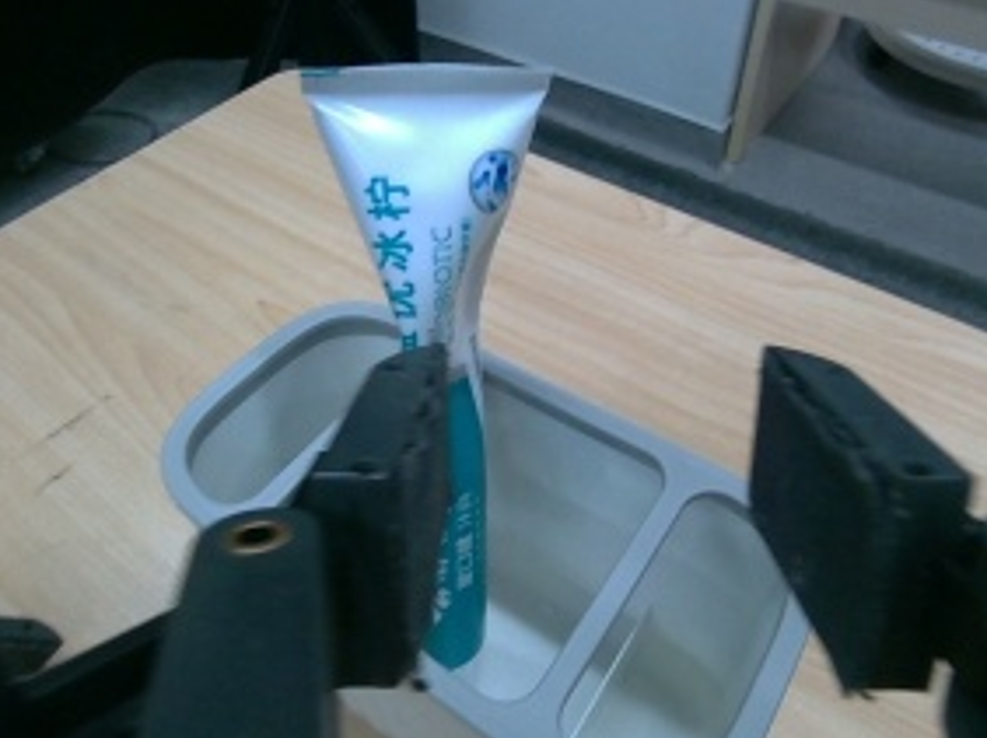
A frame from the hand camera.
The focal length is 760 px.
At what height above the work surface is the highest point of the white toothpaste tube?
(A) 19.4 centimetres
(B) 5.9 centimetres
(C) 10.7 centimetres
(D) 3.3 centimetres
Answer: A
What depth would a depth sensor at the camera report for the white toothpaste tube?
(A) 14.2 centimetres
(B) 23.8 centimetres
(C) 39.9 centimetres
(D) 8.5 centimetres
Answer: A
